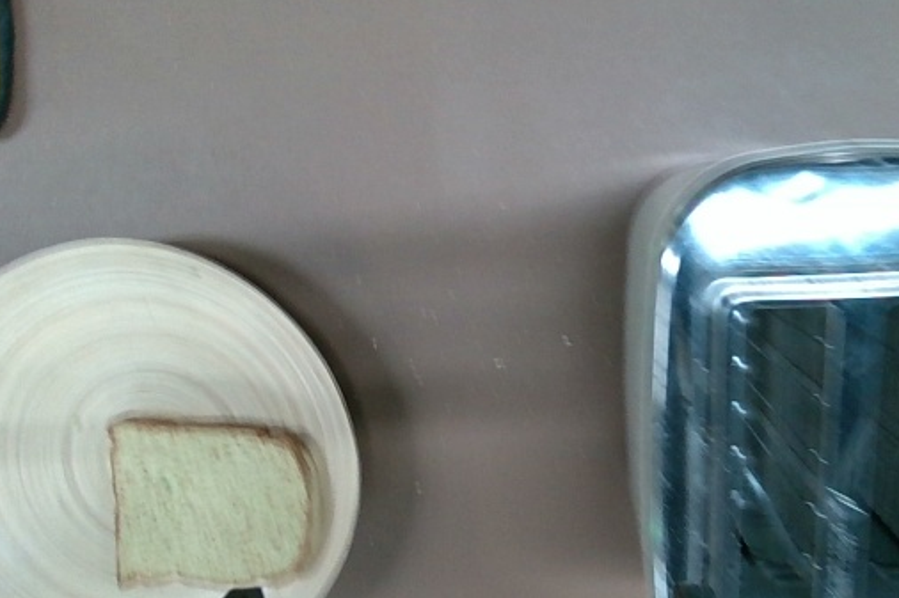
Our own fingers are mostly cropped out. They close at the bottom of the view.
**Question:** To get my fingers lined up with the bread at (214,495), which way and how far do I move sideways? A rough figure will do. Spell it out.
**Answer:** two hundred one millimetres left

**Question:** From what the wrist cam shows, up or down to be dead-on the plate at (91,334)?
**Answer:** up

**Question:** Estimate the left/right move needed to align the gripper with the plate. A rough figure will do. Spell it out.
**Answer:** two hundred seventy-nine millimetres left

